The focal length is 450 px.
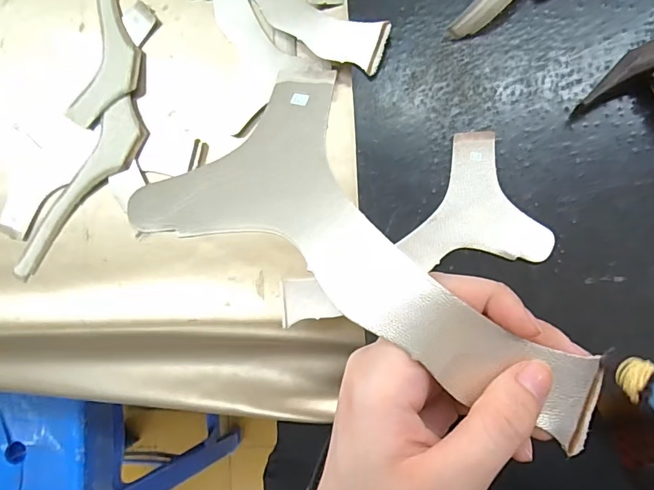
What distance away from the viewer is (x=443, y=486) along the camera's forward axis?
13.9 cm

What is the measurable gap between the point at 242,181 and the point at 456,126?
0.181 metres

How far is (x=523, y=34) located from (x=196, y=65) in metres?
0.253

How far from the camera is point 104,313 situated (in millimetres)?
381

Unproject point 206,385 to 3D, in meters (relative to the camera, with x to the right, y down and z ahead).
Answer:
(-0.107, 0.127, 0.420)

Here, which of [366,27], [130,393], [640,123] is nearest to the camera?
[640,123]

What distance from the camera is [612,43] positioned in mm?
281

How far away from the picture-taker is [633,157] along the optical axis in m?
0.276

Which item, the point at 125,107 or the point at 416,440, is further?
the point at 125,107

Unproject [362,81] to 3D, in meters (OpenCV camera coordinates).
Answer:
(0.026, -0.115, 0.317)

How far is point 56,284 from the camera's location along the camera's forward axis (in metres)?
0.403

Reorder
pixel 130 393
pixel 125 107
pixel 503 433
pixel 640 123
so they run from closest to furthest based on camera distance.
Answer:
pixel 503 433 < pixel 640 123 < pixel 125 107 < pixel 130 393

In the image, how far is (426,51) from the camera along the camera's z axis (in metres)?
0.310

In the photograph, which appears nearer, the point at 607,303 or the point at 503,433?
the point at 503,433

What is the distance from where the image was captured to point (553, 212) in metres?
0.287

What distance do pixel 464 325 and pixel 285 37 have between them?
28.9 cm

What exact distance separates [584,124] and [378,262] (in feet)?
0.718

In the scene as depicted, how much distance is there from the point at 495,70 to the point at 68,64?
0.344 metres

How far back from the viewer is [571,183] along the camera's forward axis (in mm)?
285

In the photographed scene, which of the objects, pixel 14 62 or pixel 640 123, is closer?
pixel 640 123

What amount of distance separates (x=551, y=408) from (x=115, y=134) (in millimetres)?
370

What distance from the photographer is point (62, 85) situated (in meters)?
0.395

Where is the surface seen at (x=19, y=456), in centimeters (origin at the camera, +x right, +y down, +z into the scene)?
(-46.9, 32.5, 74.1)
